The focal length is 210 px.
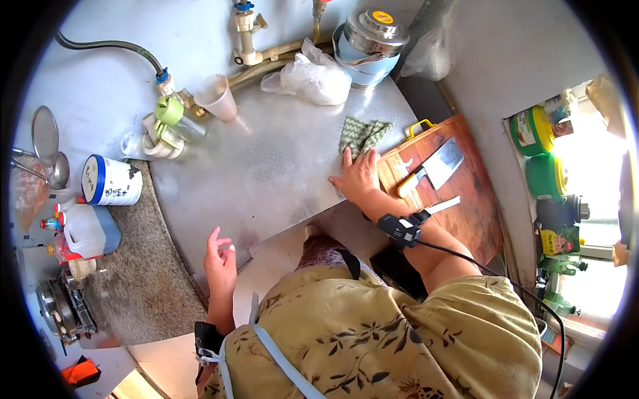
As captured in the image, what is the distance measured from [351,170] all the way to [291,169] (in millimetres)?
147

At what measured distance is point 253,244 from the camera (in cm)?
50.0

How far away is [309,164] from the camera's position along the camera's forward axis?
50.1cm

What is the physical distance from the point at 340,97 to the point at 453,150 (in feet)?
1.223

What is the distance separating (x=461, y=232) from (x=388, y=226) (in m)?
0.411

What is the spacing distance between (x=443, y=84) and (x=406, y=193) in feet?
1.493

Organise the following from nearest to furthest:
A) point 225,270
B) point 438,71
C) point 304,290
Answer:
point 304,290 < point 225,270 < point 438,71

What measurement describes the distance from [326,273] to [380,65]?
504mm

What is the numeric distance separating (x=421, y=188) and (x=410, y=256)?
24.3cm

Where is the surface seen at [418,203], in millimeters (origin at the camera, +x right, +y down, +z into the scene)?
(256, 13, 510)

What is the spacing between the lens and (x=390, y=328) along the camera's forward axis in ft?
0.516

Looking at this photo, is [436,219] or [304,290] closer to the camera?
[304,290]

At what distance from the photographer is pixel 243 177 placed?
0.484 metres

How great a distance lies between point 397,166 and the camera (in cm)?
49.8

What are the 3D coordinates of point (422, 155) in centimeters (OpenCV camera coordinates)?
(27.2, -11.9, 50.5)

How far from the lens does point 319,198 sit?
505 millimetres

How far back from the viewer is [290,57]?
17.36 inches

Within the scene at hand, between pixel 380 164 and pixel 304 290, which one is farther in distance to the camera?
pixel 380 164

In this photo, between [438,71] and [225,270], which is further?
[438,71]

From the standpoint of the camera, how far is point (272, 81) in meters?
0.475

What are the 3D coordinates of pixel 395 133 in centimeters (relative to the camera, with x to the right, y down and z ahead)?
(20.2, -18.2, 52.6)

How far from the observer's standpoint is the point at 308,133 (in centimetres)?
50.5

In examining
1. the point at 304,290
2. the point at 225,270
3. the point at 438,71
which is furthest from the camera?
the point at 438,71
